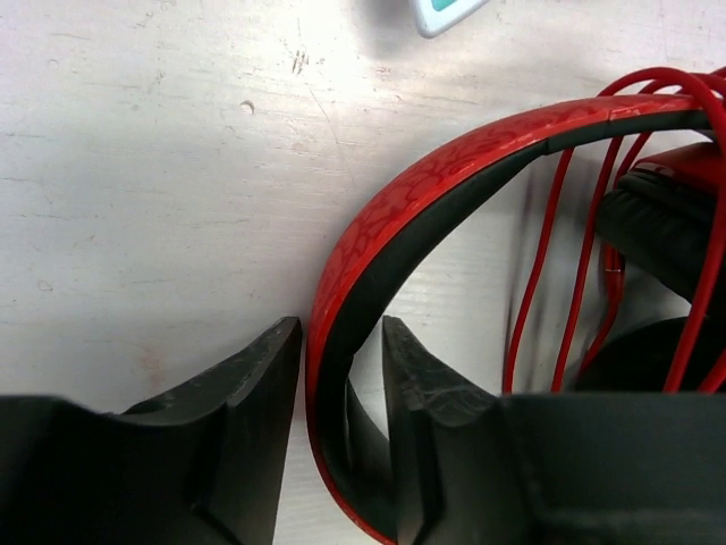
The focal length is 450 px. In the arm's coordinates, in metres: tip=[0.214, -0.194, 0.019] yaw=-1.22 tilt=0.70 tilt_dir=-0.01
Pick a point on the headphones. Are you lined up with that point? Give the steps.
Headphones: at (445, 186)
Going straight down, the gripper lands at: (333, 320)
Offset right in the picture ≈ 0.015 m
Offset up in the picture ≈ 0.048 m
Picture right, in the arm's axes = (cos(yaw), sin(yaw)) = (cos(-1.22), sin(-1.22)) = (0.344, -0.939)
Picture up, in the arm's axes = (-sin(yaw), cos(yaw)) = (0.939, 0.344)
Move = offset right × picture right + offset up × picture up = 0.015 × (0.344, -0.939) + 0.048 × (0.939, 0.344) = (0.050, 0.002) m
Target = tip + move = (0.214, -0.194) + (0.050, 0.002) = (0.264, -0.192) m
Length of the move = √(0.050² + 0.002²) = 0.050 m
Lined up (within 0.02 m)? 0.050 ≥ 0.02, so no
